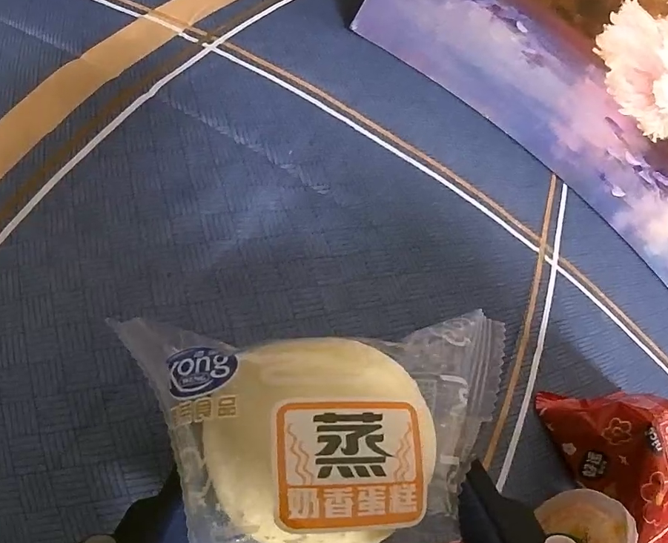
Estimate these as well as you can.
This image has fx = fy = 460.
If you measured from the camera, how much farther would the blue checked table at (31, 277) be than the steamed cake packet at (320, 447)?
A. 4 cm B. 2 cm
A.
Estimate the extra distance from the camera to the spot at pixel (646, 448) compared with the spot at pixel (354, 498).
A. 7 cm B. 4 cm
B.
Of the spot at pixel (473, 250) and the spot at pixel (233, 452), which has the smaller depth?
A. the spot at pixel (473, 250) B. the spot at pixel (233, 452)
B.
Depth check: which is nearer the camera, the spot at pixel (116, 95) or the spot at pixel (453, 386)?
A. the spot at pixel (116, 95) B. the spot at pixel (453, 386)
B.
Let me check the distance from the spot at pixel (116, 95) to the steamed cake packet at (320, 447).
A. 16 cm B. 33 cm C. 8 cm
A.
